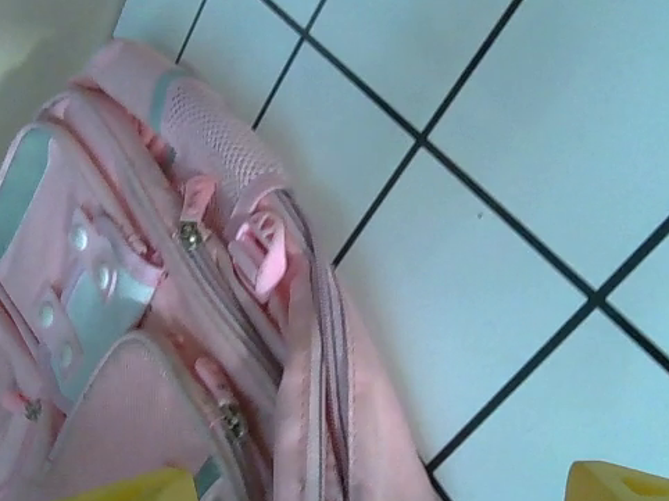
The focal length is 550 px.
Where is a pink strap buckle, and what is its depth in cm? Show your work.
Pixel: (257, 250)
Edges: (242, 280), (281, 222)
Size in the image = sqrt((281 - 242)**2 + (280 - 222)**2) = 70 px
Physical size ~ 3.3 cm
Depth = focal length * physical size / size in the image = 550 * 3.3 / 70 = 25.9 cm
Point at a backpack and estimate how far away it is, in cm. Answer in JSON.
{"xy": [154, 319], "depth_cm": 26.9}
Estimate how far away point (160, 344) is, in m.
0.248
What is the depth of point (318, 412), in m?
0.204
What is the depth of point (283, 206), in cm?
24.8
